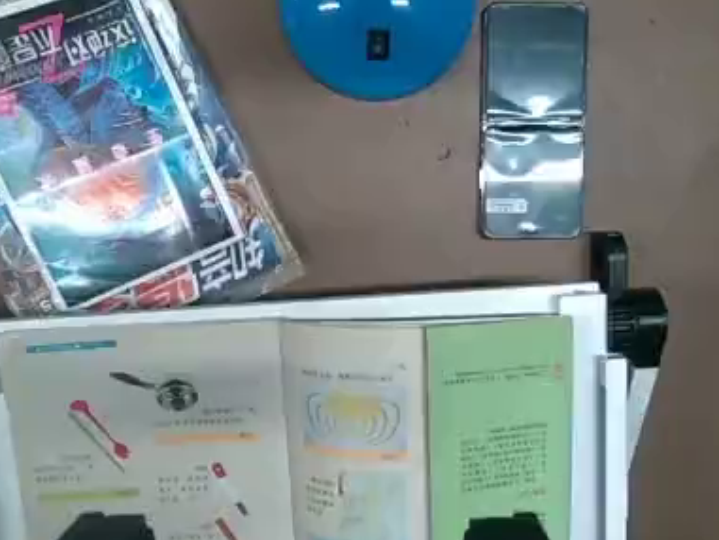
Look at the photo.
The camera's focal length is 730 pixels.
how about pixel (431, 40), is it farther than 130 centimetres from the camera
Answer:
No.
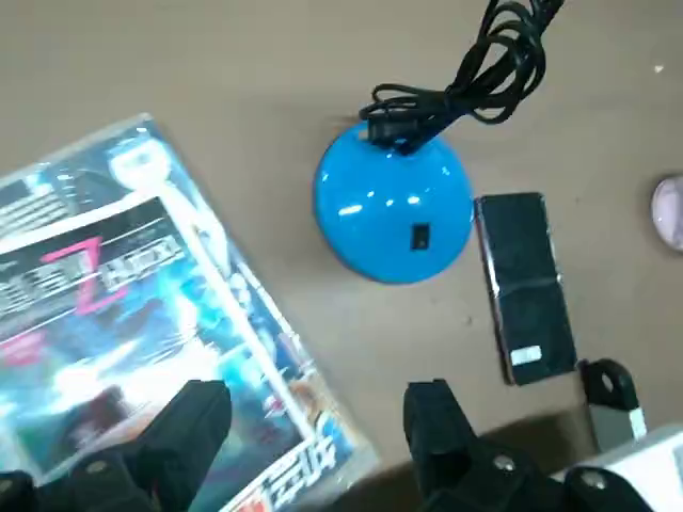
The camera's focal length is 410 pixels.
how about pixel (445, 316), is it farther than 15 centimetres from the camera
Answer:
Yes.
